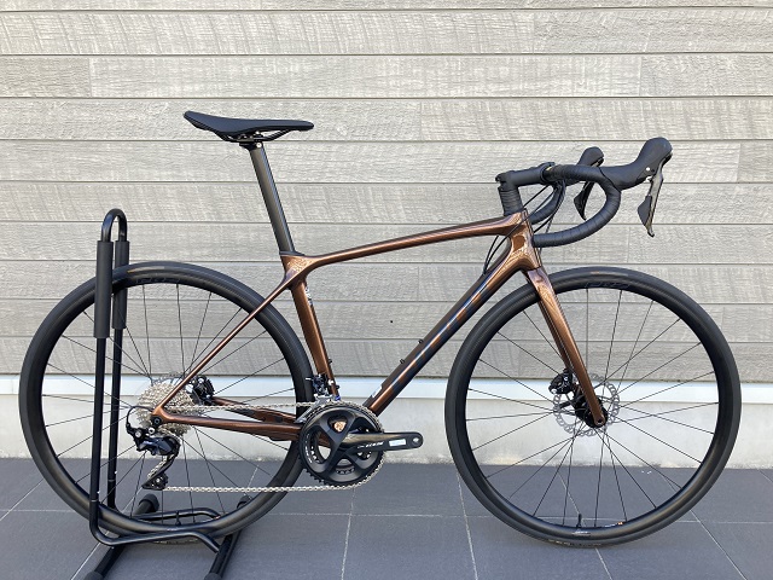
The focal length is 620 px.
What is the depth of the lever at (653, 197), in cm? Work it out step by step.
Edges: (668, 154), (650, 237)
Real size: about 15.5 cm
Size in the image = sqrt((668 - 650)^2 + (237 - 154)^2) = 85 px
Depth = focal length * real size / size in the image = 620 * 15.5 / 85 = 113.1 cm
